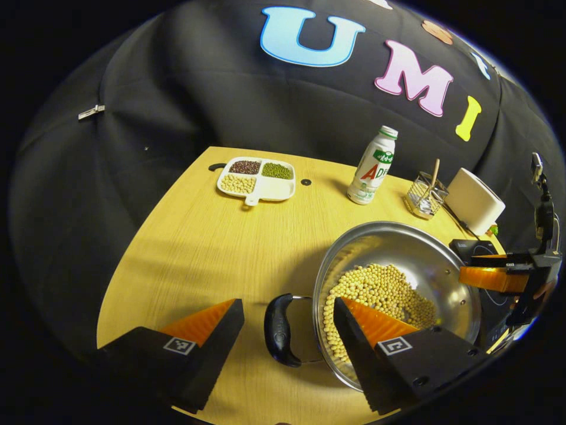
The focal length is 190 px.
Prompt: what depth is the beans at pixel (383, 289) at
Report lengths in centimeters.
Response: 22.9 cm

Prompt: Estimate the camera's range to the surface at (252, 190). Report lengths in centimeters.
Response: 35.2 cm

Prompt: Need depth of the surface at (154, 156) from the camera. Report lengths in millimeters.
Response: 497 mm

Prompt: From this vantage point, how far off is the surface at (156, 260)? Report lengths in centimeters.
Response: 20.9 cm

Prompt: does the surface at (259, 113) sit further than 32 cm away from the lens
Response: Yes

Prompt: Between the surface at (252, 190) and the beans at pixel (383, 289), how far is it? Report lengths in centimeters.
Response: 29.7 cm

